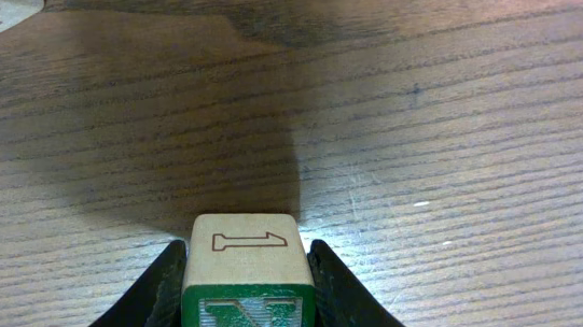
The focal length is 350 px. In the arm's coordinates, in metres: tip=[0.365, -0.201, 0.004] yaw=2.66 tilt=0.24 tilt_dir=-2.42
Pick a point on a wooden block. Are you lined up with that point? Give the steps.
Wooden block: at (247, 287)
Going straight down, the gripper lands at: (238, 261)
Gap right in the image ≈ 0.001 m
Gap up in the image ≈ 0.005 m, ignoring height (the point only appears below the landing spot because of the viewpoint)
Image right, in the arm's axes = (cos(yaw), sin(yaw)) = (cos(2.66), sin(2.66)) = (-0.886, 0.463)
Image up, in the arm's axes = (-sin(yaw), cos(yaw)) = (-0.463, -0.886)
Move = gap right · image right + gap up · image up = 0.001 · (-0.886, 0.463) + 0.005 · (-0.463, -0.886) = (-0.003, -0.004) m
Target = tip + move = (0.365, -0.201) + (-0.003, -0.004) = (0.362, -0.205) m
Length of the move = √((-0.003)² + (-0.004)²) = 0.005 m
Lined up (within 0.02 m)? 0.005 < 0.02, so yes
